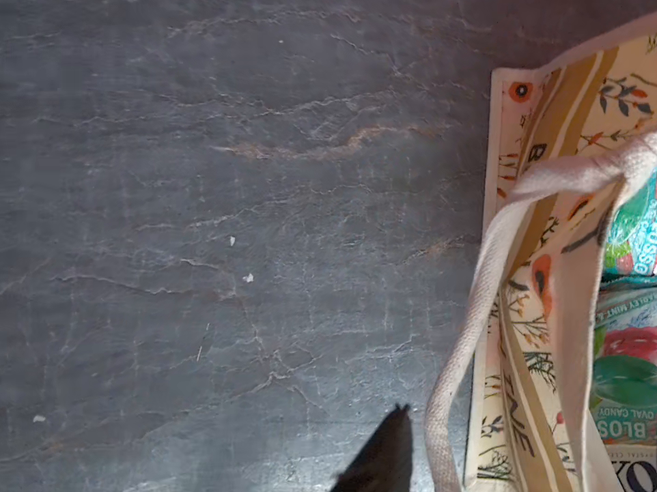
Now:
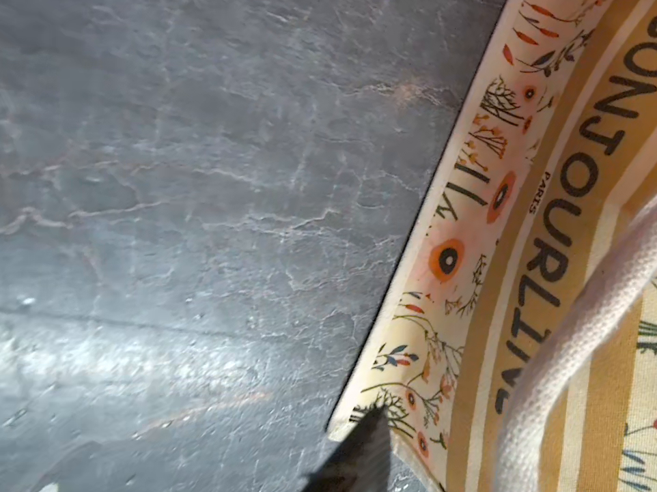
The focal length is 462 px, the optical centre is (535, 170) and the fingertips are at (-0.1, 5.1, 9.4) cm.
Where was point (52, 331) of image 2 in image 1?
[294, 430]
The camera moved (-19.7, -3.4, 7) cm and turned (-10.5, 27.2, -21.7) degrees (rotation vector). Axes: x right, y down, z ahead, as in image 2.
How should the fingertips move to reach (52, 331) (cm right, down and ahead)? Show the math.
Same point in image 1: (294, 430)
Lens distortion: small
Without the rotation = (294, 430) rotated by (10.5, -27.2, 21.7) degrees = (-193, 234)
Parallax in x = -193 - 52 = -245 px
Pixels from centre = -193 - 535 = -728 px
Depth = (focal length * move right - pixels from centre * move ahead) / parallax = (462 * (-19.7) - (-728) * 7) / (-245) = (-9101.4 - (-5096)) / (-245) = -4005.4 / (-245) = 16.3 cm
Right of the camera ~ -17.2 cm
Down from the camera ~ 5.3 cm
From the fingertips = (right, down, depth) - fingertips = (-17.2, 5.3, 16.3) - (-0.1, 5.1, 9.4) = (-17.1, 0.2, 6.9) cm
Between the fingers? no
